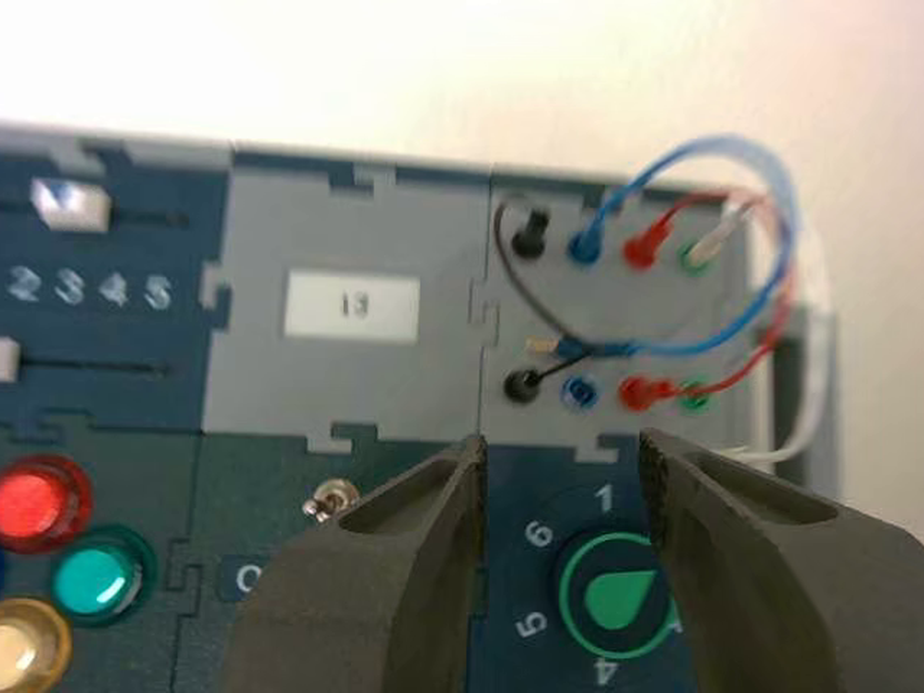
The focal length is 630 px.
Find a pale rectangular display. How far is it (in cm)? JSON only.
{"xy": [342, 306], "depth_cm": 23.6}
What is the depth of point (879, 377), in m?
0.354
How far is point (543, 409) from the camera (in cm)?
23.9
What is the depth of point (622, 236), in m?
0.254
